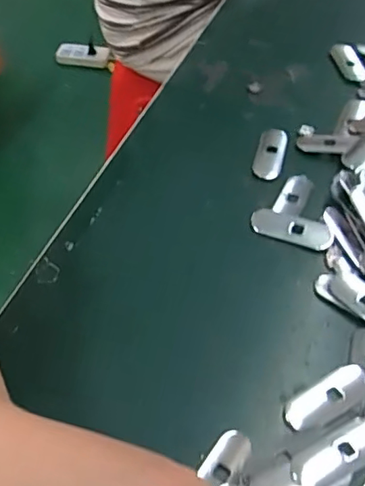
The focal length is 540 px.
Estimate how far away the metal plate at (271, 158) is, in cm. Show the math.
Edges: (277, 129), (263, 180)
Real span ~ 3.9 cm
Apparent span = sqrt((277 - 263)**2 + (180 - 129)**2) = 53 px
Depth = focal length * real span / apparent span = 540 * 3.9 / 53 = 39.7 cm
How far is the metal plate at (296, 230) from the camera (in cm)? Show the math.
Edges: (250, 217), (333, 241)
Real span ~ 5.6 cm
Apparent span = sqrt((333 - 250)**2 + (241 - 217)**2) = 86 px
Depth = focal length * real span / apparent span = 540 * 5.6 / 86 = 35.2 cm
